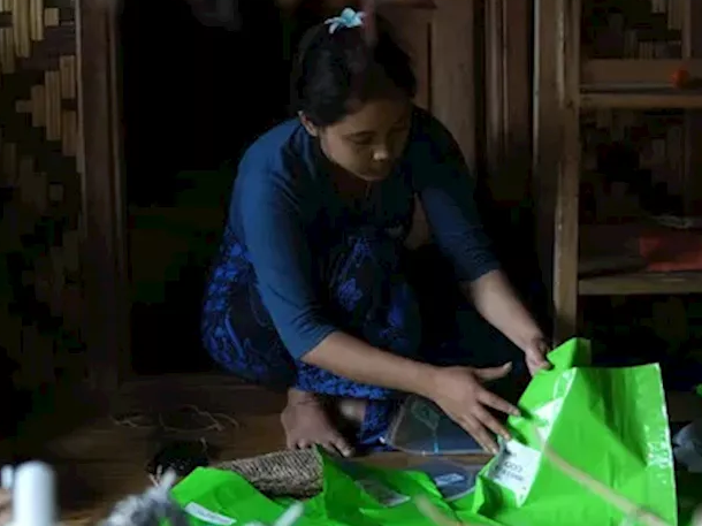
Range to the wooden post at 100,184?
[A] 9.98 m
[B] 4.26 m
[C] 2.79 m
[D] 6.52 m
B
Using depth, how far is the point at 79,170 from the woman in blue at 359,257?
[A] 0.37 m
[B] 0.70 m
[C] 1.31 m
B
distance from camera to the woman in blue?
[A] 3.93 m
[B] 8.66 m
[C] 5.83 m
A
Quick one: depth of the point at 472,43?
[A] 4.39 m
[B] 8.25 m
A
distance camera the point at 433,181
[A] 6.94 m
[B] 3.95 m
B
